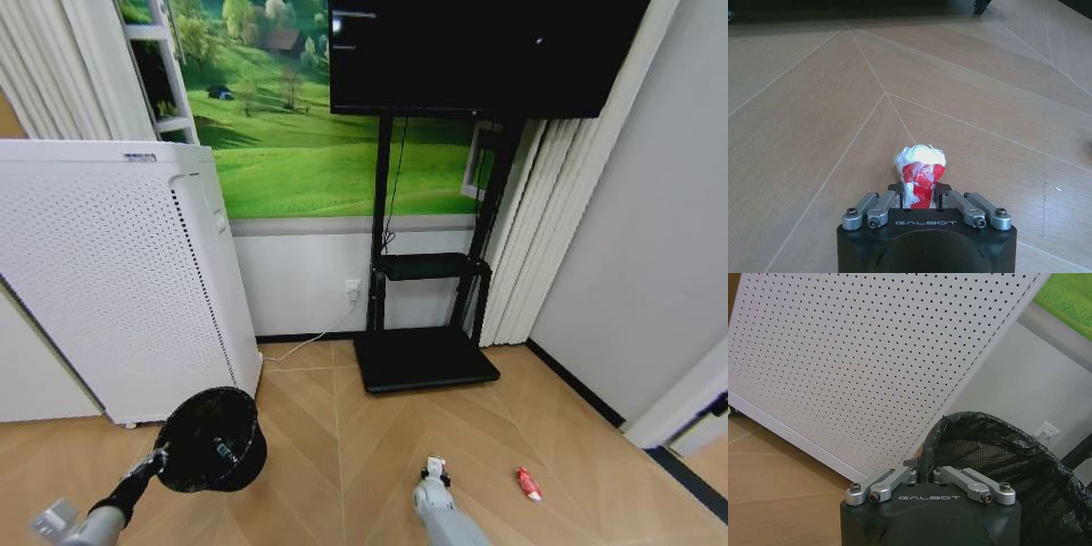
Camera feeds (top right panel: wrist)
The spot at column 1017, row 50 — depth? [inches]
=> about 19.7 in
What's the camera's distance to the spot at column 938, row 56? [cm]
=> about 41.8 cm
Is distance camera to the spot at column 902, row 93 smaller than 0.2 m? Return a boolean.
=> false
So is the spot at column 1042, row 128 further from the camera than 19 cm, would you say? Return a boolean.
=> true
